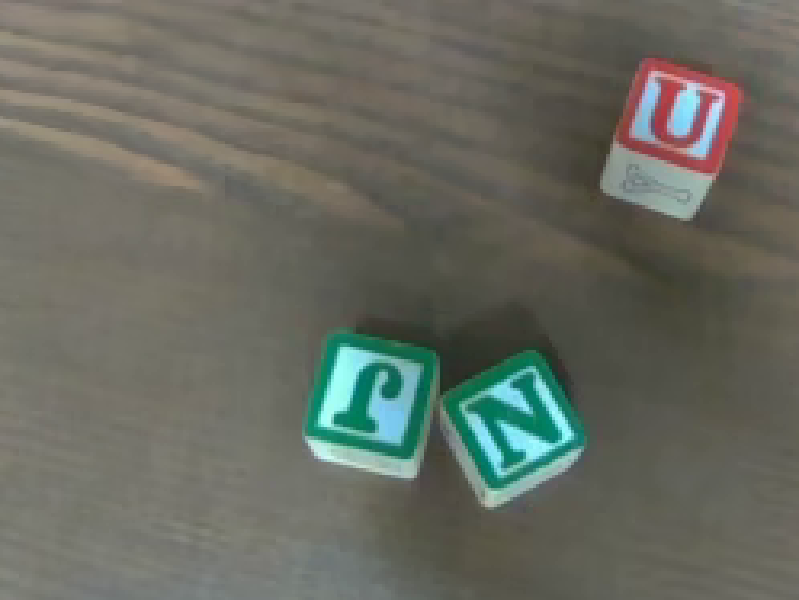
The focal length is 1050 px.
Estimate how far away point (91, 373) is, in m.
0.304
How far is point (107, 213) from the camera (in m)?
0.317
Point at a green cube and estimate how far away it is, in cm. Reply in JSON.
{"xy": [511, 421], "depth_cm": 26.8}
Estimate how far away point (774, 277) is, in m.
0.310
